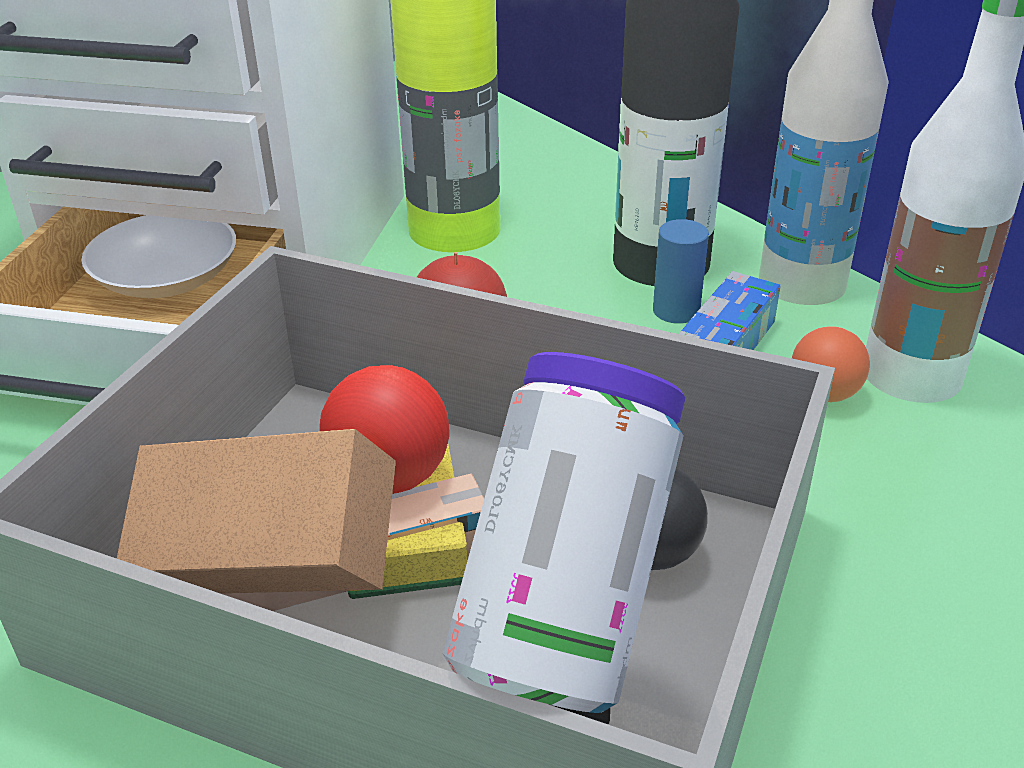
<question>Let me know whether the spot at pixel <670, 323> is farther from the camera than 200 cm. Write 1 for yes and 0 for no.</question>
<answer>0</answer>
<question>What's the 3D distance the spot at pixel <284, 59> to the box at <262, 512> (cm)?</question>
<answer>35.8</answer>
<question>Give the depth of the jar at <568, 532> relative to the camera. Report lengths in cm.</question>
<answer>47.3</answer>
